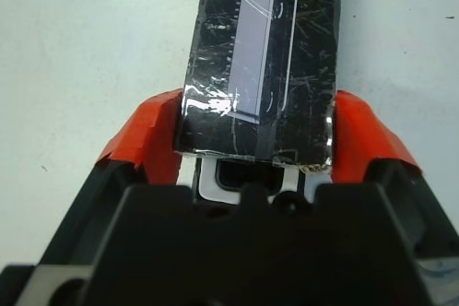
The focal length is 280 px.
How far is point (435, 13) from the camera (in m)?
0.132
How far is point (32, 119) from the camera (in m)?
0.157
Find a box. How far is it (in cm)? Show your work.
Location: (259, 92)
Opposite edges: (195, 27), (337, 35)
Apparent span = √((337 − 195)² + (35 − 27)²) = 142 px
Real span ≈ 5.6 cm
Depth = focal length × real span ÷ apparent span = 280 × 5.6 ÷ 142 = 11.0 cm
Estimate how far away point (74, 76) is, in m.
0.154
